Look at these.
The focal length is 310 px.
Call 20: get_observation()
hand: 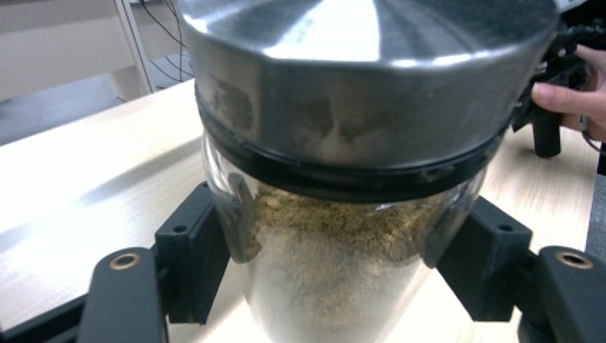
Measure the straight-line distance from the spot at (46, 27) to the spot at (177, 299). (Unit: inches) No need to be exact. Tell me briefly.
Around 57 inches, point to point.
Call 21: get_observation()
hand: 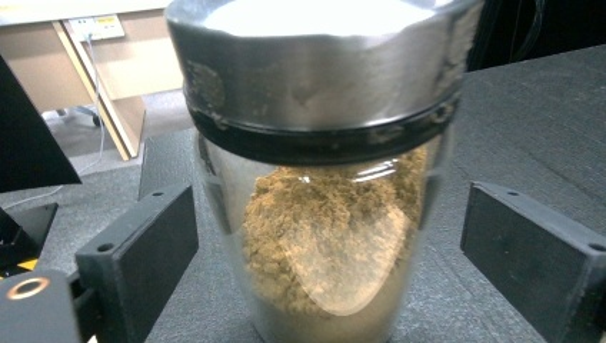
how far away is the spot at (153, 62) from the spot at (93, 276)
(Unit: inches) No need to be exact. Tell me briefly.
About 88 inches, straight-line.
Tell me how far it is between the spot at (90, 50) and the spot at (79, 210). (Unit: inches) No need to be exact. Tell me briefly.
37 inches or so.
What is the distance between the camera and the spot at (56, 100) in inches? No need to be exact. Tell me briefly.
Roughly 75 inches from the viewpoint.
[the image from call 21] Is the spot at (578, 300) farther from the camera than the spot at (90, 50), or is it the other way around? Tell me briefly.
My answer is the spot at (90, 50).
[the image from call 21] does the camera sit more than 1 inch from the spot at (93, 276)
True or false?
true
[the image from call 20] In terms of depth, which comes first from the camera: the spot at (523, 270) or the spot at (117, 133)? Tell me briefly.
Looks like the spot at (523, 270).
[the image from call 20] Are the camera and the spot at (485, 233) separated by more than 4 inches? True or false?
false
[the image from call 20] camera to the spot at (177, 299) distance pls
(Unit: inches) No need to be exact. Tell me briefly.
I'd estimate 3 inches.
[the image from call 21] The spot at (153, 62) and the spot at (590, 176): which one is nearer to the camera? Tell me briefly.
The spot at (590, 176) is the nearer one.
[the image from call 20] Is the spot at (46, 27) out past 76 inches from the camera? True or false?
false
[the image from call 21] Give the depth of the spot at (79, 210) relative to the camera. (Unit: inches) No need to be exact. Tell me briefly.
Around 68 inches.
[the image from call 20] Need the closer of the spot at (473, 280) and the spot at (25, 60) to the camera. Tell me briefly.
Closer: the spot at (473, 280)
